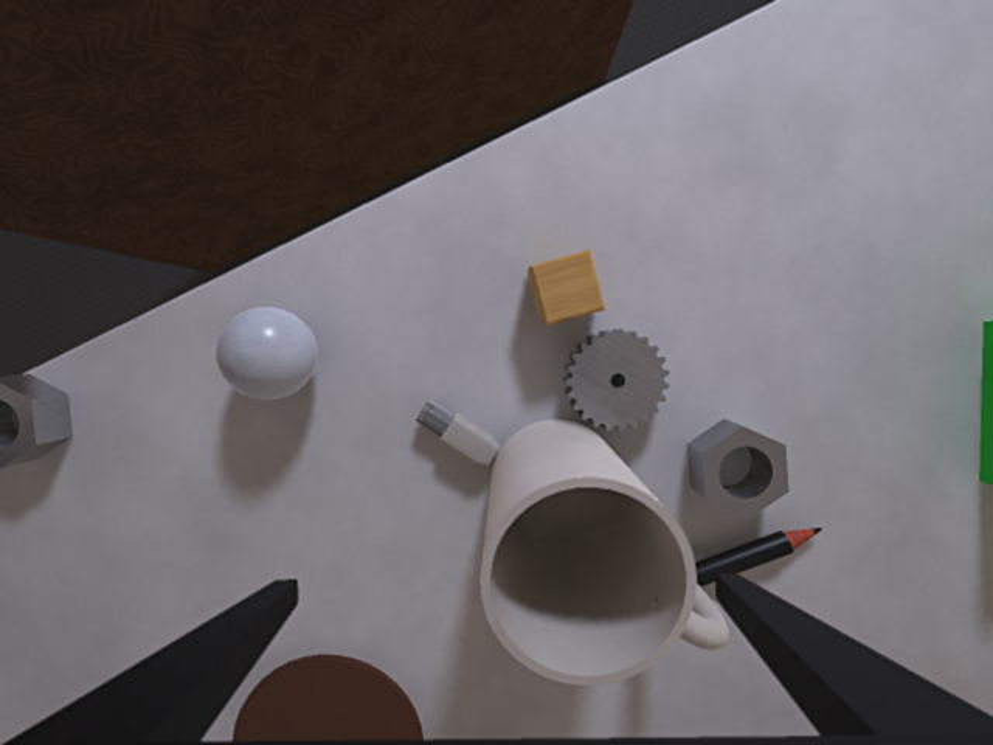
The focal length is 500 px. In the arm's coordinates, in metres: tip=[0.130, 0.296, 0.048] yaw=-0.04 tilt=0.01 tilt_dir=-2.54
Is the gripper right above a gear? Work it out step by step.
Gear: at (629, 387)
Going straight down, the gripper lands at: (506, 457)
Gap right in the picture ≈ 0.059 m
Gap up in the picture ≈ 0.036 m
Picture right, in the arm's axes = (cos(yaw), sin(yaw)) = (cos(-0.04), sin(-0.04)) = (0.999, -0.040)
Picture up, in the arm's axes = (-sin(yaw), cos(yaw)) = (0.040, 0.999)
Move = gap right × picture right + gap up × picture up = 0.059 × (0.999, -0.040) + 0.036 × (0.040, 0.999) = (0.060, 0.034) m
Target = tip + move = (0.130, 0.296) + (0.060, 0.034) = (0.190, 0.330) m
Distance to move = √(0.060² + 0.034²) = 0.069 m
Lined up (within 0.02 m)? 0.069 ≥ 0.02, so no
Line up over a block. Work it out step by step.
Block: at (565, 287)
Going straight down, the gripper lands at: (506, 457)
Gap right in the picture ≈ 0.028 m
Gap up in the picture ≈ 0.082 m
Picture right, in the arm's axes = (cos(yaw), sin(yaw)) = (cos(-0.04), sin(-0.04)) = (0.999, -0.040)
Picture up, in the arm's axes = (-sin(yaw), cos(yaw)) = (0.040, 0.999)
Move = gap right × picture right + gap up × picture up = 0.028 × (0.999, -0.040) + 0.082 × (0.040, 0.999) = (0.031, 0.081) m
Target = tip + move = (0.130, 0.296) + (0.031, 0.081) = (0.161, 0.377) m
Distance to move = √(0.031² + 0.081²) = 0.087 m
Lined up before moving (within 0.02 m)? 0.087 ≥ 0.02, so no
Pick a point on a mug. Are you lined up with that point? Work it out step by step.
Mug: at (585, 562)
Going straight down, the gripper lands at: (506, 457)
Gap right in the picture ≈ 0.036 m
Gap up in the picture ≈ -0.043 m
Picture right, in the arm's axes = (cos(yaw), sin(yaw)) = (cos(-0.04), sin(-0.04)) = (0.999, -0.040)
Picture up, in the arm's axes = (-sin(yaw), cos(yaw)) = (0.040, 0.999)
Move = gap right × picture right + gap up × picture up = 0.036 × (0.999, -0.040) + (-0.043) × (0.040, 0.999) = (0.034, -0.044) m
Target = tip + move = (0.130, 0.296) + (0.034, -0.044) = (0.164, 0.252) m
Distance to move = √(0.034² + (-0.044)²) = 0.056 m
Lined up (within 0.02 m)? 0.056 ≥ 0.02, so no
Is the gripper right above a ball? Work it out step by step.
Ball: at (266, 353)
Going straight down, the gripper lands at: (506, 457)
Gap right in the picture ≈ -0.101 m
Gap up in the picture ≈ 0.055 m
Picture right, in the arm's axes = (cos(yaw), sin(yaw)) = (cos(-0.04), sin(-0.04)) = (0.999, -0.040)
Picture up, in the arm's axes = (-sin(yaw), cos(yaw)) = (0.040, 0.999)
Move = gap right × picture right + gap up × picture up = -0.101 × (0.999, -0.040) + 0.055 × (0.040, 0.999) = (-0.099, 0.059) m
Target = tip + move = (0.130, 0.296) + (-0.099, 0.059) = (0.031, 0.355) m
Distance to move = √((-0.099)² + 0.059²) = 0.115 m
Lined up (within 0.02 m)? 0.115 ≥ 0.02, so no
